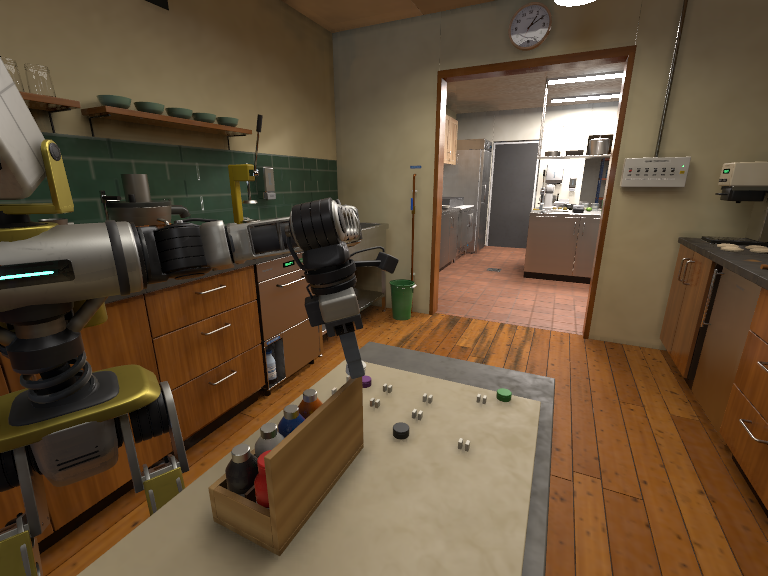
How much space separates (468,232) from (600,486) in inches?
202.18

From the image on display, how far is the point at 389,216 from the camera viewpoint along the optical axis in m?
3.643

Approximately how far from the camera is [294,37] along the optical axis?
9.813 ft

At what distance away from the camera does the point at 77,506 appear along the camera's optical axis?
1.348 meters

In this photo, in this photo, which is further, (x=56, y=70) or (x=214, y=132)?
(x=214, y=132)

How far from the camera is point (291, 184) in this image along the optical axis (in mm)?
3164

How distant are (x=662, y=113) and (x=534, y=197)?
4.703 meters

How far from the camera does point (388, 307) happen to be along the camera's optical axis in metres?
3.909

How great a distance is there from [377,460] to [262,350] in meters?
1.741

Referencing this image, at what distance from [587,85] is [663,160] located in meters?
3.430

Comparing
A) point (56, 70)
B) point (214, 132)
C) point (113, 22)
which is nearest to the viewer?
point (56, 70)

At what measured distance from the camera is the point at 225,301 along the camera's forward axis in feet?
6.077

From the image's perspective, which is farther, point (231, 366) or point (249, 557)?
point (231, 366)

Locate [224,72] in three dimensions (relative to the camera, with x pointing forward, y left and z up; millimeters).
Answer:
(2440, 1057, 1428)

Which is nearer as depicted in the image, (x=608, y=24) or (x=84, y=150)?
(x=84, y=150)

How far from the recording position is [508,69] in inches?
113.63

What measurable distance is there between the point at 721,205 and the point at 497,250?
466.4 centimetres

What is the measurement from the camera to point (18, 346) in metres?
0.567

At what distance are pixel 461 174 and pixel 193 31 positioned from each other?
5.060 m

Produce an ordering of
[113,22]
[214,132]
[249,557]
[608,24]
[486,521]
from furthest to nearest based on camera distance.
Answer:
[608,24]
[214,132]
[113,22]
[486,521]
[249,557]

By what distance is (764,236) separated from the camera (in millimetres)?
2254

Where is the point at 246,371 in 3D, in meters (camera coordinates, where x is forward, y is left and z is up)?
(2.042, 0.762, -0.463)

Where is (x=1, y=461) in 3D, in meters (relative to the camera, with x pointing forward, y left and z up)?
(0.643, 0.668, -0.303)
